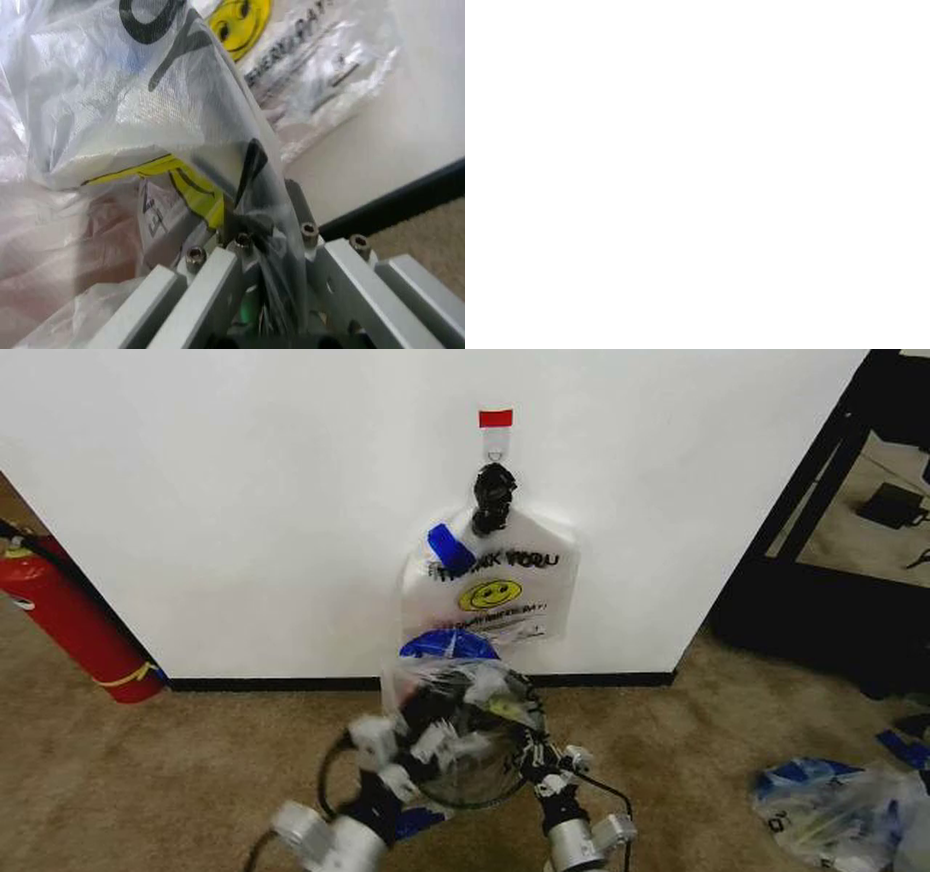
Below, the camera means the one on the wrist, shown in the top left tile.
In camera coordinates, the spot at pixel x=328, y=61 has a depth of 31.7 cm.
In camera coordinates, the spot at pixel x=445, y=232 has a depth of 35.1 cm.
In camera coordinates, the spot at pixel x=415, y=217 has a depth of 38.9 cm.
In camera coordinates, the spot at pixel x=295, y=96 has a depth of 33.0 cm.
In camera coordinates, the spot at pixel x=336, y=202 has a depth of 41.5 cm.
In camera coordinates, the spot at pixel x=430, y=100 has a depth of 32.8 cm.
